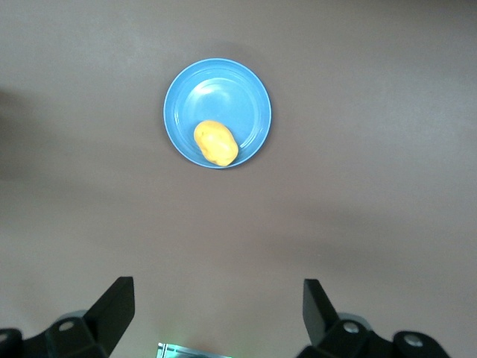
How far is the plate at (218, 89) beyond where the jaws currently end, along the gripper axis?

Approximately 400 millimeters.

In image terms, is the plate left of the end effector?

Yes

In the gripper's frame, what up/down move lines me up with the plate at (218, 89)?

Up: 184 millimeters.

